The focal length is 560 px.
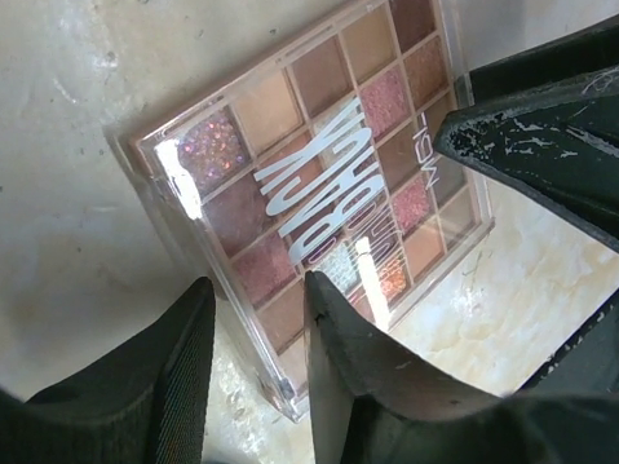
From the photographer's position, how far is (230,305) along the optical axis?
155mm

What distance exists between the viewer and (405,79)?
0.580ft

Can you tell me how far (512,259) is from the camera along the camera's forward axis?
0.26 meters

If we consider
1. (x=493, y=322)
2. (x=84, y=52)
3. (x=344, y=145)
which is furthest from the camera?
(x=493, y=322)

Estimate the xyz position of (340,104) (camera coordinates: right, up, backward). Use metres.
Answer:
(0.009, 0.037, -0.162)

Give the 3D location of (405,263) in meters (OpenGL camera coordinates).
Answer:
(0.033, -0.011, -0.199)

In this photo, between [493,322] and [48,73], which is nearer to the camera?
[48,73]

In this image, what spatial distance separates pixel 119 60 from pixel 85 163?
24 millimetres

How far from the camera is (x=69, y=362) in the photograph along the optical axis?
0.13m

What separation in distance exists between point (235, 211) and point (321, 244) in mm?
33

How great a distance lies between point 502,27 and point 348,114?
82 millimetres

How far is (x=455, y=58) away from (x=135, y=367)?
0.509ft

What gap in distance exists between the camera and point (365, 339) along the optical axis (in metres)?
0.10

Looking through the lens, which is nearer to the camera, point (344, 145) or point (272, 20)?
point (272, 20)

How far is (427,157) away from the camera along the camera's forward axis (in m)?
0.19

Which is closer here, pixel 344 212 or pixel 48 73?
pixel 48 73

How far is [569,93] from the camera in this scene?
0.492ft

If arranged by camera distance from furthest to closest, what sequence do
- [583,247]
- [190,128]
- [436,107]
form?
[583,247] > [436,107] > [190,128]

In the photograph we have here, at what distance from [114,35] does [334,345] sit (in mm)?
80

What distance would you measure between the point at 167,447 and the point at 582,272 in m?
0.28

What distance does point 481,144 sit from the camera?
16.8 centimetres

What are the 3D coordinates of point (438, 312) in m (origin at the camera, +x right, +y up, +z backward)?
(0.051, -0.032, -0.231)

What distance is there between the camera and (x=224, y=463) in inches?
6.85
